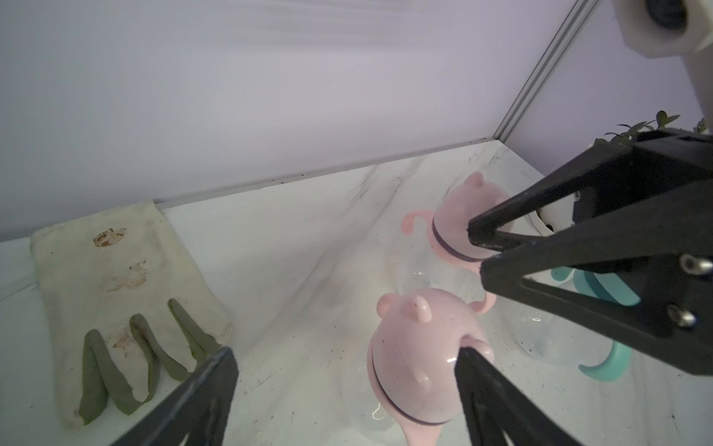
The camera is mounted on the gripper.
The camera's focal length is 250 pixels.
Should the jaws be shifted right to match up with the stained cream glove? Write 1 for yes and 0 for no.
0
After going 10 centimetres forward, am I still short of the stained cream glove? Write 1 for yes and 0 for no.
1
